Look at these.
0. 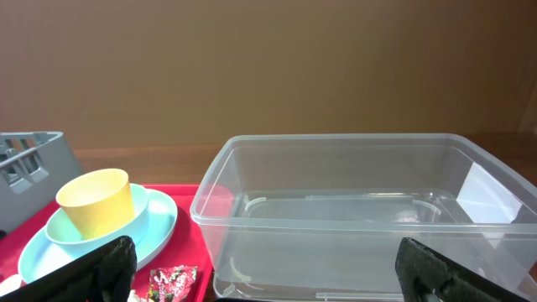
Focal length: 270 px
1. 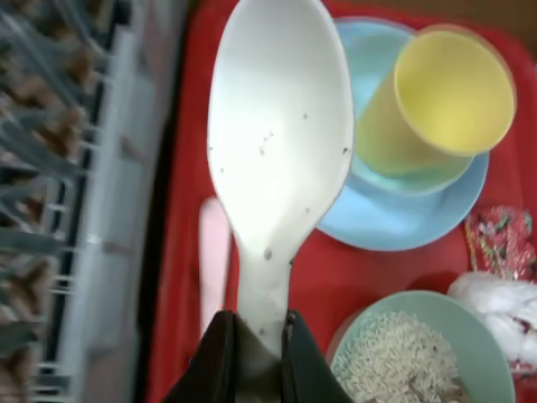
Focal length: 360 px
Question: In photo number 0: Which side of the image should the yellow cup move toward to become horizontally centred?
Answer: right

